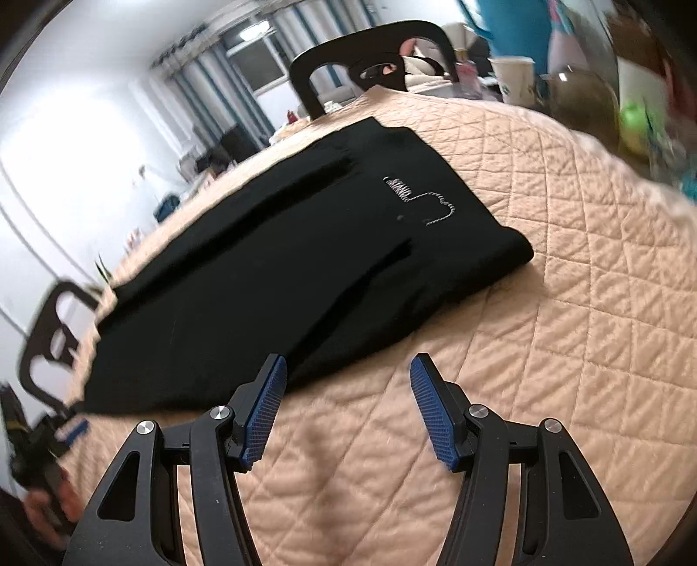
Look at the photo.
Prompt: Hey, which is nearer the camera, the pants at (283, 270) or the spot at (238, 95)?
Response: the pants at (283, 270)

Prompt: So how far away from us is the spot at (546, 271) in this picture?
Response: approx. 11.9 cm

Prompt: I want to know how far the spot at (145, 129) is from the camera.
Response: approx. 201.1 cm

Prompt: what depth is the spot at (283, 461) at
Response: approx. 11.9 cm

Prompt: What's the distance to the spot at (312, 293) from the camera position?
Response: approx. 17.4 cm

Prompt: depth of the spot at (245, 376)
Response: approx. 15.9 cm

